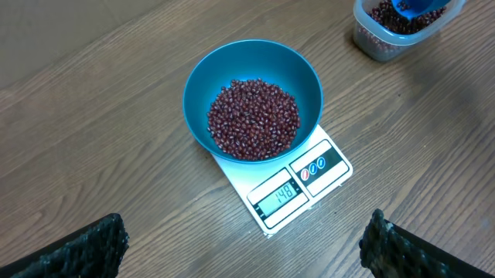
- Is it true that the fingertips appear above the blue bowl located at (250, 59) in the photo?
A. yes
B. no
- B
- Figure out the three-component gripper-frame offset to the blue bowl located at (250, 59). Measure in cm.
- 0.2 centimetres right / 1.9 centimetres up / 29.4 centimetres forward
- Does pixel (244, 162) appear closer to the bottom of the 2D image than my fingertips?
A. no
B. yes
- A
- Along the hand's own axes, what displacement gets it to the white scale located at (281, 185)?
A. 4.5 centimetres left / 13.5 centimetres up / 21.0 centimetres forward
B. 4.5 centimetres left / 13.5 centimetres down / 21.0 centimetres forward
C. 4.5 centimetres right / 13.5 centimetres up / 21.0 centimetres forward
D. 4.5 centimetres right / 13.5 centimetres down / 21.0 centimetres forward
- D
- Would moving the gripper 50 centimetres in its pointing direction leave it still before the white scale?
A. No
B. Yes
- A
